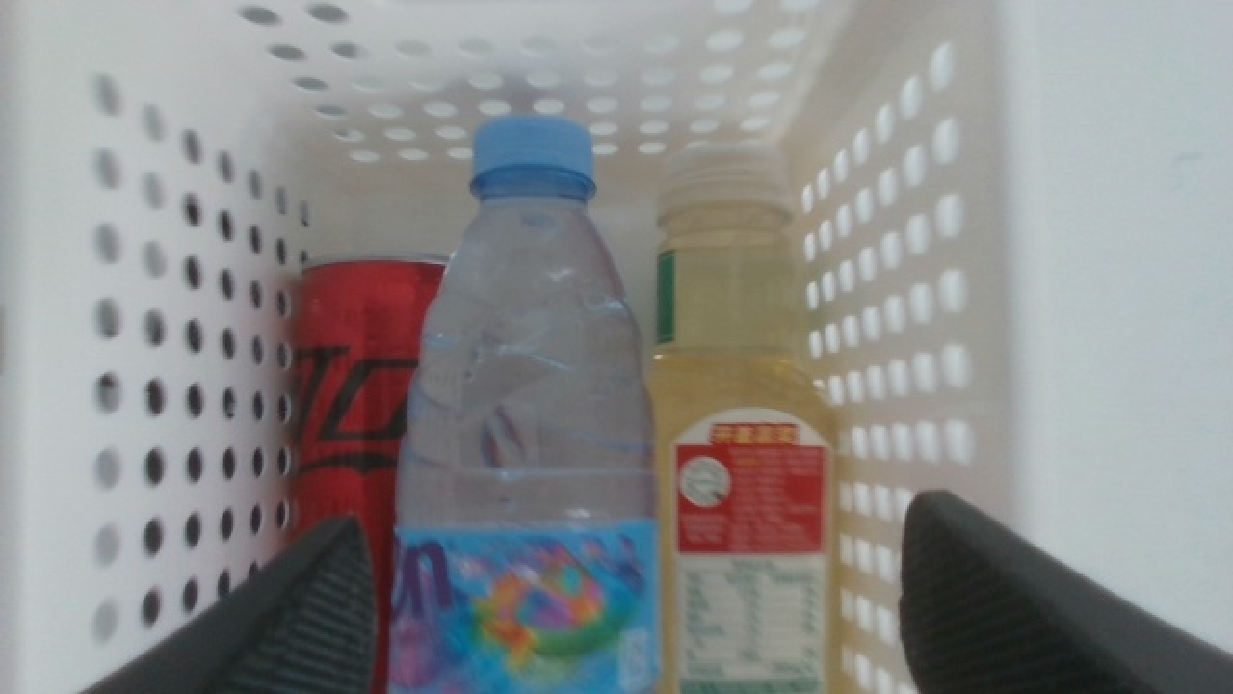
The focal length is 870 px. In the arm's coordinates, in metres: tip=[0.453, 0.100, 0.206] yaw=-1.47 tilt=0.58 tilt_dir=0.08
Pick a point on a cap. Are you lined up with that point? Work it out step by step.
Cap: at (734, 172)
Going straight down, the gripper lands at: (641, 544)
Gap right in the image ~ 0.033 m
Gap up in the image ~ 0.106 m
Image right, in the arm's axes = (cos(yaw), sin(yaw)) = (cos(-1.47), sin(-1.47)) = (0.101, -0.995)
Image up, in the arm's axes = (-sin(yaw), cos(yaw)) = (0.995, 0.101)
Move = gap right * image right + gap up * image up = 0.033 * (0.101, -0.995) + 0.106 * (0.995, 0.101) = (0.109, -0.022) m
Goal = tip + move = (0.453, 0.100) + (0.109, -0.022) = (0.562, 0.078) m
Length of the move = sqrt(0.109**2 + (-0.022)**2) = 0.111 m
Lined up (within 0.02 m)? 0.111 >= 0.02, so no
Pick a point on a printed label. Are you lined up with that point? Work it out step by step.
Printed label: at (524, 604)
Going straight down, the gripper lands at: (641, 544)
Gap right in the image ~ -0.026 m
Gap up in the image ~ -0.011 m
Image right, in the arm's axes = (cos(yaw), sin(yaw)) = (cos(-1.47), sin(-1.47)) = (0.101, -0.995)
Image up, in the arm's axes = (-sin(yaw), cos(yaw)) = (0.995, 0.101)
Move = gap right * image right + gap up * image up = -0.026 * (0.101, -0.995) + (-0.011) * (0.995, 0.101) = (-0.014, 0.025) m
Goal = tip + move = (0.453, 0.100) + (-0.014, 0.025) = (0.439, 0.125) m
Length of the move = sqrt((-0.014)**2 + 0.025**2) = 0.029 m
Lined up (within 0.02 m)? 0.029 >= 0.02, so no
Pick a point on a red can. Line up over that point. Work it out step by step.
Red can: at (367, 295)
Going straight down, the gripper lands at: (641, 544)
Gap right in the image ~ -0.077 m
Gap up in the image ~ 0.074 m
Image right, in the arm's axes = (cos(yaw), sin(yaw)) = (cos(-1.47), sin(-1.47)) = (0.101, -0.995)
Image up, in the arm's axes = (-sin(yaw), cos(yaw)) = (0.995, 0.101)
Move = gap right * image right + gap up * image up = -0.077 * (0.101, -0.995) + 0.074 * (0.995, 0.101) = (0.066, 0.084) m
Goal = tip + move = (0.453, 0.100) + (0.066, 0.084) = (0.519, 0.184) m
Length of the move = sqrt(0.066**2 + 0.084**2) = 0.107 m
Lined up already (within 0.02 m)? 0.107 >= 0.02, so no
